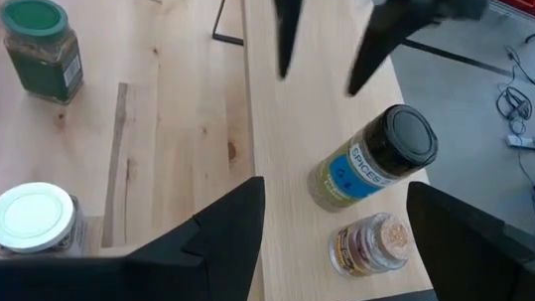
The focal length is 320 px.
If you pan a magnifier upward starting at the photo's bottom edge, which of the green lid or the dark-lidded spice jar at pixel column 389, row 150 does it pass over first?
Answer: the dark-lidded spice jar
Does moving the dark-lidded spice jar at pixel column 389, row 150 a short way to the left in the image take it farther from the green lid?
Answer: no
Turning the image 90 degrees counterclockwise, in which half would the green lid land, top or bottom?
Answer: bottom
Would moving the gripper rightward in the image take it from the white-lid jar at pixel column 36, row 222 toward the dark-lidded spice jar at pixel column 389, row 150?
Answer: yes
